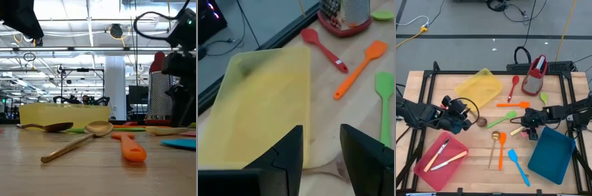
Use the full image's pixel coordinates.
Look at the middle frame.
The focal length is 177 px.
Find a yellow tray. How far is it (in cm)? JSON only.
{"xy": [259, 103], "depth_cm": 41.0}
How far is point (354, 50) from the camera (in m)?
0.45
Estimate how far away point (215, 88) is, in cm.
44.2
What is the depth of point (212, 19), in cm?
218.6
